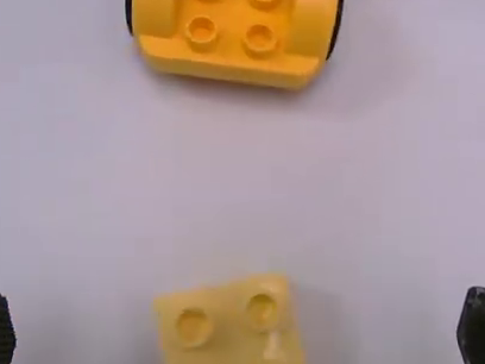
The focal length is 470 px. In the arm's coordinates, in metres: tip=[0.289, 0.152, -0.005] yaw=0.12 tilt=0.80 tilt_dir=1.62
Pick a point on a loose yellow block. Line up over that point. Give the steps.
Loose yellow block: pixel (235, 356)
Where the gripper would land: (230, 316)
Offset right in the image ≈ 0.001 m
Offset up in the image ≈ -0.009 m
Image right, in the arm's axes = (cos(yaw), sin(yaw)) = (cos(0.12), sin(0.12)) = (0.993, 0.120)
Image up, in the arm's axes = (-sin(yaw), cos(yaw)) = (-0.120, 0.993)
Move = offset right * image right + offset up * image up = 0.001 * (0.993, 0.120) + (-0.009) * (-0.120, 0.993) = (0.002, -0.009) m
Goal = tip + move = (0.289, 0.152) + (0.002, -0.009) = (0.291, 0.143) m
Distance to move = sqrt(0.002^2 + (-0.009)^2) = 0.009 m
Lined up before moving (within 0.02 m)? 0.009 < 0.02, so yes
